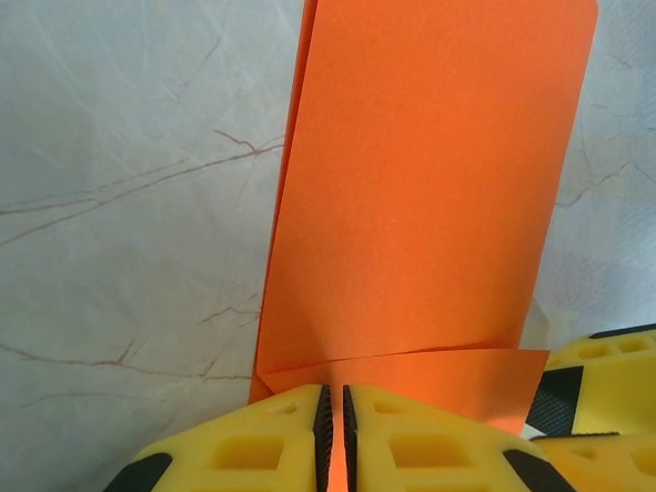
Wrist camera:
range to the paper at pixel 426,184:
100 millimeters
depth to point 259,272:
79 millimeters
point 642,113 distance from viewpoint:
172 millimeters
